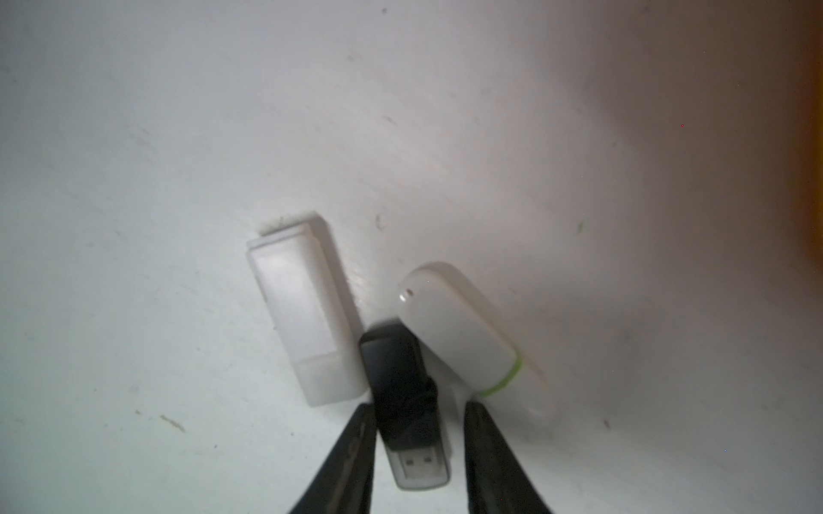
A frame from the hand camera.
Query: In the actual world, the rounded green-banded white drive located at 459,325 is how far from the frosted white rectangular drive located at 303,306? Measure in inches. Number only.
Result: 1.8
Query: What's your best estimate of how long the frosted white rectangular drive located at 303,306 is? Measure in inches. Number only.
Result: 2.1
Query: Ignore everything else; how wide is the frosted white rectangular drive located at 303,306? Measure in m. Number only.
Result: 0.021
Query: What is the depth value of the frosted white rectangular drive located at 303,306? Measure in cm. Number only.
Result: 8.2
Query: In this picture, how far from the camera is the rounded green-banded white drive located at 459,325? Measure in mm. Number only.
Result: 83
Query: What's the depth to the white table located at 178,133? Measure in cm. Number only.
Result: 7.5
